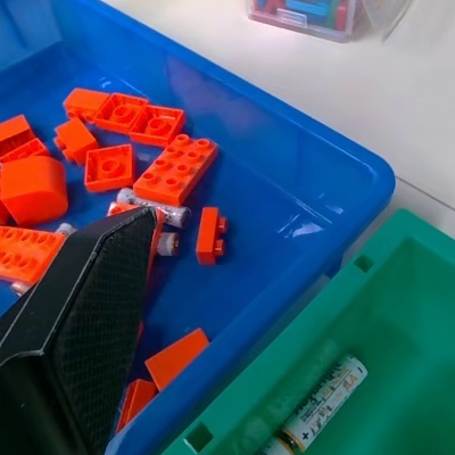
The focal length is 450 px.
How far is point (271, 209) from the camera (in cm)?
27.7
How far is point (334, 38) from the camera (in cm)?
40.8
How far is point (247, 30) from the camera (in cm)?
42.9
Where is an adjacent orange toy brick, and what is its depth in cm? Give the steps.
Position in the image: (183, 163)
Opposite edges: (158, 157), (195, 183)
Size in pixels = sqrt((195 - 158)^2 + (183 - 157)^2) = 45 px
Real size: about 3.1 cm
Depth = focal length * real size / size in pixels = 450 * 3.1 / 45 = 31.0 cm
